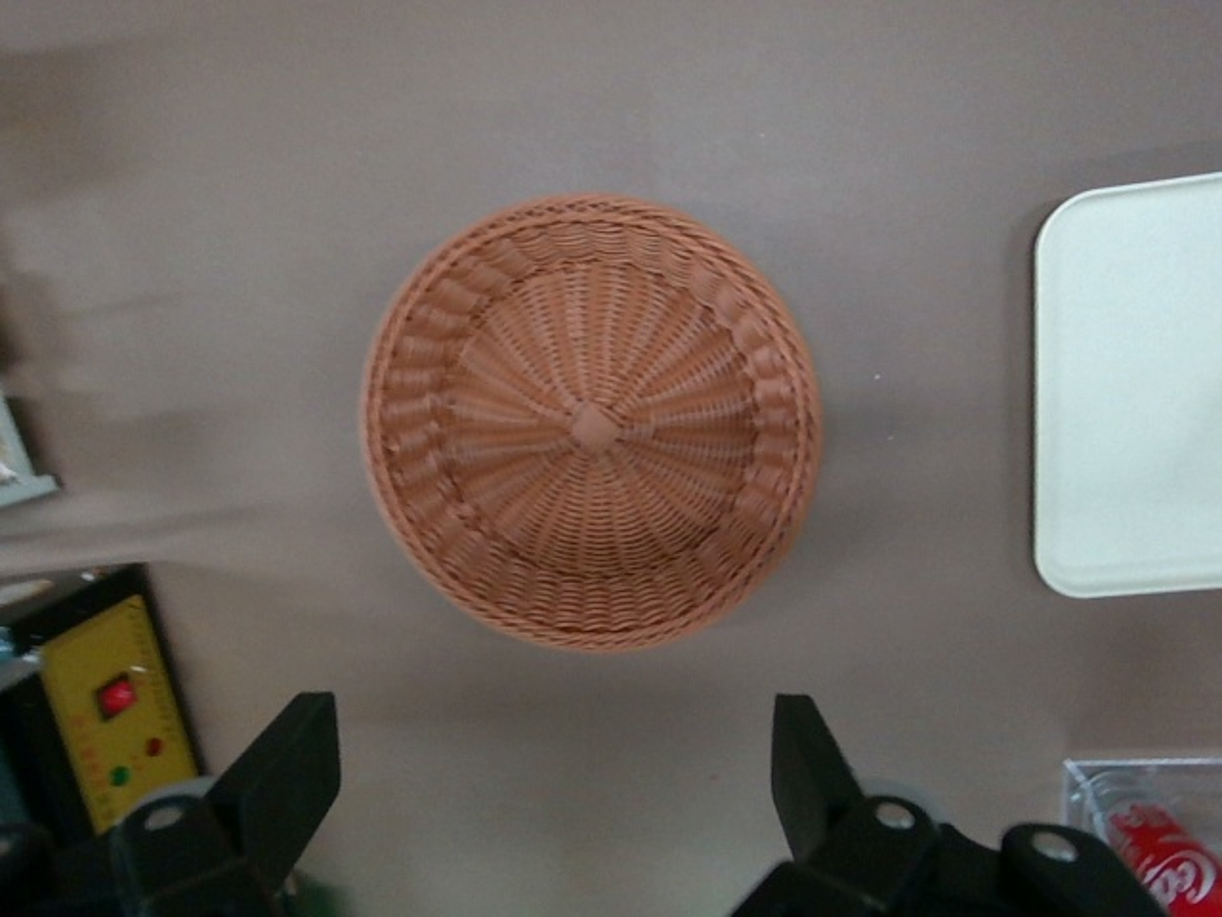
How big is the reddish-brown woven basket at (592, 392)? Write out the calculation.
True size: about 28.7 cm
Edges: (427, 259), (753, 585)
Apparent size = sqrt((753 - 427)^2 + (585 - 259)^2) = 461 px
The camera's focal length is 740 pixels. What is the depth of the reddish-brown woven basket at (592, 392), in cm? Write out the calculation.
Depth = focal length * true size / apparent size = 740 * 28.7 / 461 = 46.1 cm
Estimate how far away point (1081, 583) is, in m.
0.51
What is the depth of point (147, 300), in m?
0.54
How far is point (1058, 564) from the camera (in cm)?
50.6
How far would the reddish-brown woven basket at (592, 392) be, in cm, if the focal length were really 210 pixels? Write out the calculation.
Depth = focal length * true size / apparent size = 210 * 28.7 / 461 = 13.1 cm
